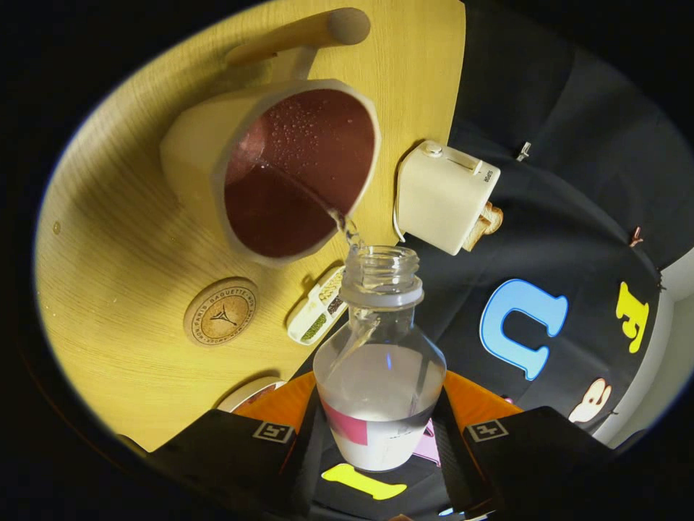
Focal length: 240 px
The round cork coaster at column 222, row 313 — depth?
Approximately 20.2 cm
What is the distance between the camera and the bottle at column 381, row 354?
Approximately 9.0 cm
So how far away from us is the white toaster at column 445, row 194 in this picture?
Approximately 33.3 cm
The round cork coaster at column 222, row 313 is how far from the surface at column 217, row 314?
Approximately 0.5 cm
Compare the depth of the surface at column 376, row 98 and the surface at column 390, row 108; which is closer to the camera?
The surface at column 376, row 98
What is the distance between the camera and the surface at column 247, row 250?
Approximately 7.6 cm
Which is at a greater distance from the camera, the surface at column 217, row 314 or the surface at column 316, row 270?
The surface at column 316, row 270
